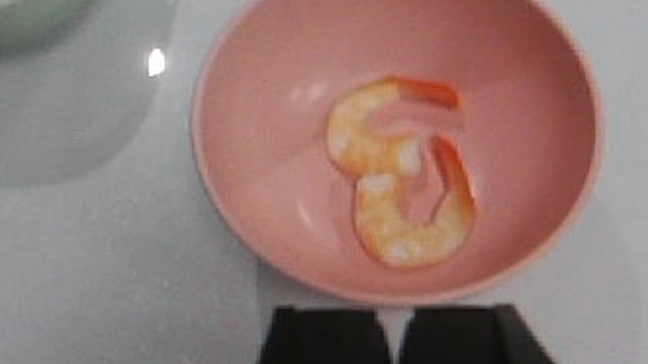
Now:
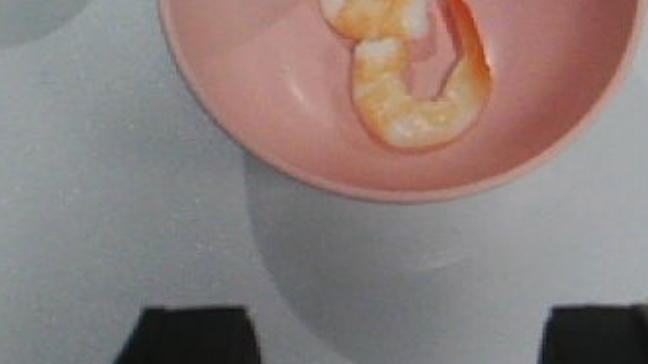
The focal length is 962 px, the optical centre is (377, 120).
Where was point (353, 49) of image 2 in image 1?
[355, 184]
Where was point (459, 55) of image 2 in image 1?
[447, 189]
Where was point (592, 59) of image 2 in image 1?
[558, 191]
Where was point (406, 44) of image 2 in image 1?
[401, 179]
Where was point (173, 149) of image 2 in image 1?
[194, 274]
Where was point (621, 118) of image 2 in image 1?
[589, 248]
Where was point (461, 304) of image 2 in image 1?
out of view
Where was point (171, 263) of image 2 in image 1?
out of view
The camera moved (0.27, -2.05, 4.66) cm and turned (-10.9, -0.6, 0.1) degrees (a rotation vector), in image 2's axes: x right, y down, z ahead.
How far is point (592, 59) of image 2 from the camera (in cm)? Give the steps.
Same point in image 1: (558, 191)
Lens distortion: small
Without the rotation = (558, 191) rotated by (10.9, 0.6, -0.1) degrees = (569, 7)
Shift in y = 7 − 59 = -52 px
Pixels from centre = 7 − 120 = -113 px
Depth = (focal length × move down − pixels from centre × move ahead) ÷ shift = (962 × (-2.05) − (-113) × 4.66) ÷ (-52) = (-1972.1 − (-526.58)) ÷ (-52) = -1445.52 ÷ (-52) = 27.8 cm
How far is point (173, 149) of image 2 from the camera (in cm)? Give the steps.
Same point in image 1: (194, 274)
Lens distortion: small
Without the rotation = (194, 274) rotated by (10.9, 0.6, -0.1) degrees = (207, 90)
Shift in y = 90 − 149 = -59 px
Pixels from centre = 90 − 120 = -30 px
Depth = (focal length × move down − pixels from centre × move ahead) ÷ shift = (962 × (-2.05) − (-30) × 4.66) ÷ (-59) = (-1972.1 − (-139.8)) ÷ (-59) = -1832.3 ÷ (-59) = 31.1 cm
